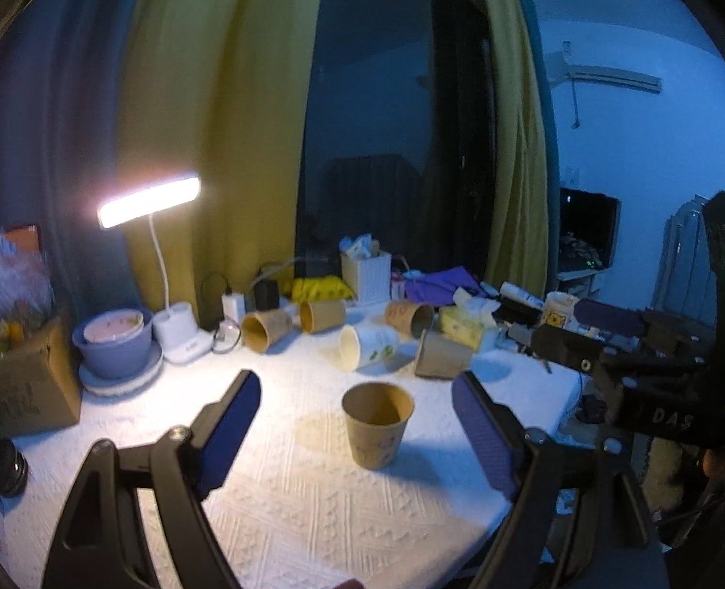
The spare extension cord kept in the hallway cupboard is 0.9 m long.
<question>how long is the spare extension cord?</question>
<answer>0.9 m</answer>
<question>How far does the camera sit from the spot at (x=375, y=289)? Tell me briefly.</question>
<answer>70.8 centimeters from the camera.</answer>
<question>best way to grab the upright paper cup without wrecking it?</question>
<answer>Light squeeze around the sides</answer>
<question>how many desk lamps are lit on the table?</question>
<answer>Just one</answer>
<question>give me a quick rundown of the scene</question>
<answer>A table with a white patterned cover holds several paper cups, one upright near the gripper and others lying on their sides further back. A lit desk lamp and some stacked bowls are on the left, with assorted clutter along the back. Yellow and blue curtains hang behind, next to a dark window.</answer>
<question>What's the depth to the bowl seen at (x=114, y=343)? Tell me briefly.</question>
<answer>31.1 centimeters or so.</answer>
